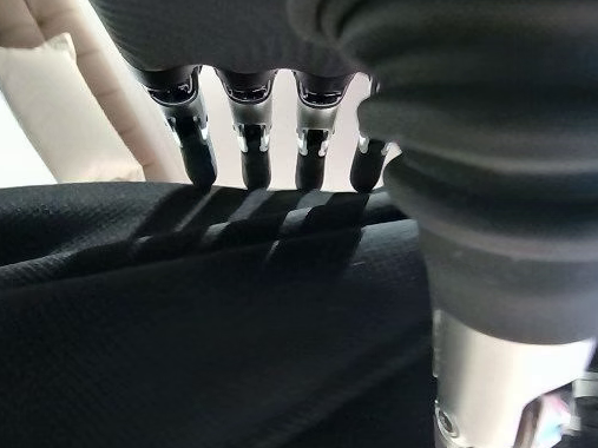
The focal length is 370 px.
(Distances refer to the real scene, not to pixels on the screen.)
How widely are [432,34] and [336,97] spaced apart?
91 millimetres

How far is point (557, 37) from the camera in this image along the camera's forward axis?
4.6 cm

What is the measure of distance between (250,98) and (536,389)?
0.409ft

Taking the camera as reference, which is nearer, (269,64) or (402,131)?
(402,131)

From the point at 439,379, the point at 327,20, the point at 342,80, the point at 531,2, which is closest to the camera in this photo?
the point at 531,2

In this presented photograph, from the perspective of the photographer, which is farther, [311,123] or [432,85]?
[311,123]

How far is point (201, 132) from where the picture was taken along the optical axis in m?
0.142

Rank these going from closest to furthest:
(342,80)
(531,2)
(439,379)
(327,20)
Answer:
(531,2), (327,20), (439,379), (342,80)

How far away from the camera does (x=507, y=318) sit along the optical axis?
2.48 inches

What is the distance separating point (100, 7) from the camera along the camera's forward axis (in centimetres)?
8.0

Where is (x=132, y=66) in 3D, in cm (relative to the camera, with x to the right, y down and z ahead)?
(-4.2, -3.9, 9.4)

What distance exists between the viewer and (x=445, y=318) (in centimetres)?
7.8

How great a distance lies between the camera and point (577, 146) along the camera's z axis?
0.049 metres

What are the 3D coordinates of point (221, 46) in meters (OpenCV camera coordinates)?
(-0.017, -0.039, 0.084)

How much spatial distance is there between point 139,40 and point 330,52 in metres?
0.042

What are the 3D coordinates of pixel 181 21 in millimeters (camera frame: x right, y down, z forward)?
(-24, -40, 76)

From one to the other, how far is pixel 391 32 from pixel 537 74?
0.79 inches

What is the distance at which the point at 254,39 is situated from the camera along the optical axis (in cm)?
8.0

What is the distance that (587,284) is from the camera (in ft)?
0.184

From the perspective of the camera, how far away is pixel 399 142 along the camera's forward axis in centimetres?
6.7

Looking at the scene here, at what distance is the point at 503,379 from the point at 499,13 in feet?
0.192
